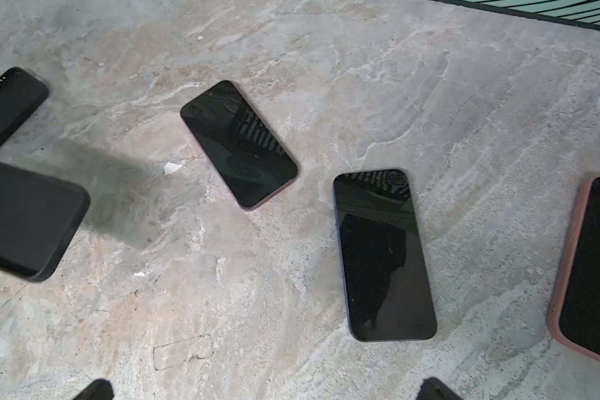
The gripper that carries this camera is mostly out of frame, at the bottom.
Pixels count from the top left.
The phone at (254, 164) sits 0.251 m from the gripper's fingertips.
